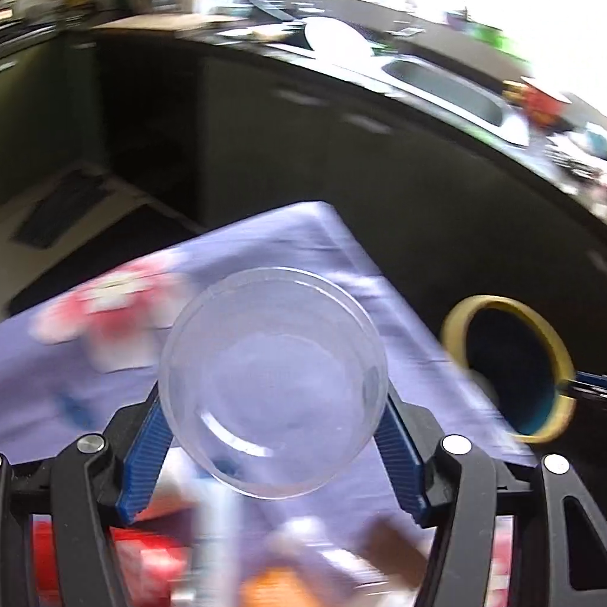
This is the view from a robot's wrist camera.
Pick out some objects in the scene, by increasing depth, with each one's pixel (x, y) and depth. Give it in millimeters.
- orange object: [544, 106]; 718 mm
- white plate: [332, 39]; 804 mm
- metal sink: [469, 101]; 817 mm
- wooden cutting board: [160, 22]; 880 mm
- dark floor mat: [145, 230]; 1390 mm
- dark floor mat: [77, 192]; 1518 mm

